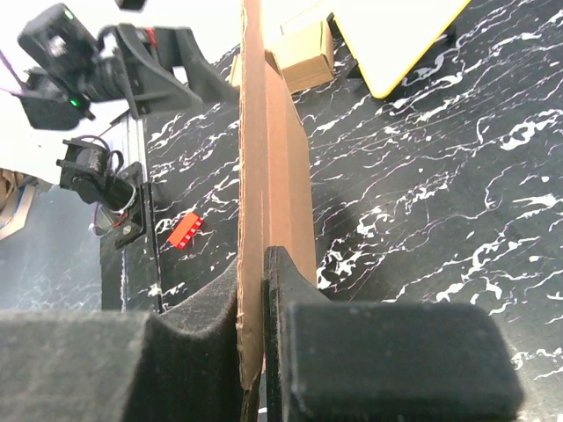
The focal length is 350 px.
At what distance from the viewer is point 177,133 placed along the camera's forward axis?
724 mm

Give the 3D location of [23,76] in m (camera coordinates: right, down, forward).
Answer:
(-0.339, -0.181, 0.449)

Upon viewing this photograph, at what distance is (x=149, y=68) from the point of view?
372 mm

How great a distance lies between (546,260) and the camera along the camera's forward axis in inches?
12.81

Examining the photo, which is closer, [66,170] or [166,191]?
[66,170]

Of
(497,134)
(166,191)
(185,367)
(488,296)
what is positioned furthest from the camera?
(166,191)

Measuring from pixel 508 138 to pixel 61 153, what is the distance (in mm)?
641

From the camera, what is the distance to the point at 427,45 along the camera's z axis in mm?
421

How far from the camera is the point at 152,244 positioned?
59.7cm

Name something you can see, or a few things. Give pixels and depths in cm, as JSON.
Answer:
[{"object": "small brown box", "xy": [303, 53], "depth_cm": 56.3}]

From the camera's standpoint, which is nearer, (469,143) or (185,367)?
(185,367)

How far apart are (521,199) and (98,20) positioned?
804 millimetres

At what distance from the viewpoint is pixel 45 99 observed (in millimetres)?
441

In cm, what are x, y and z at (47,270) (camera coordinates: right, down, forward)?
(-48.9, 11.7, 71.6)

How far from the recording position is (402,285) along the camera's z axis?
1.233ft

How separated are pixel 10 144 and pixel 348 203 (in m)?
0.505

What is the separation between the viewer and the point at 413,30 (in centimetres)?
44.2

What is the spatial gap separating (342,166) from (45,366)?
47.5 centimetres
